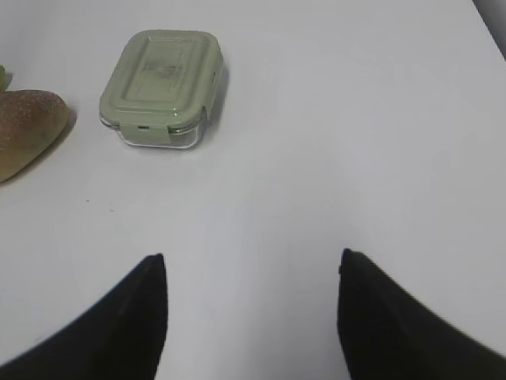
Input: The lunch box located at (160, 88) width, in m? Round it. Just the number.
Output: 0.11
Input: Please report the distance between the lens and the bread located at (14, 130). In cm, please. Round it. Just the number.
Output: 40
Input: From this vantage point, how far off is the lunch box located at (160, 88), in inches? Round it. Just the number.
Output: 16
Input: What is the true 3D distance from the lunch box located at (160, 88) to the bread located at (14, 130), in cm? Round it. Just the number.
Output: 14
